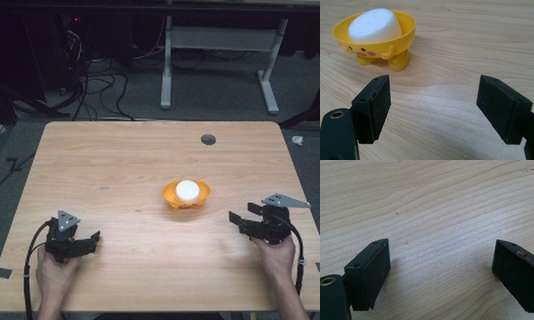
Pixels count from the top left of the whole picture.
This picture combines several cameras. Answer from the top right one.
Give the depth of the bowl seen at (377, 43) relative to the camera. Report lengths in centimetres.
Estimated at 15.8 cm.
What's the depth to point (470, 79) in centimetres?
Approximately 17.6 cm.
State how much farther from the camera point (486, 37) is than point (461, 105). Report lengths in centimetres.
Close to 5.8 cm.
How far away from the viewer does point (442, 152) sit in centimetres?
It's 13.4 cm away.
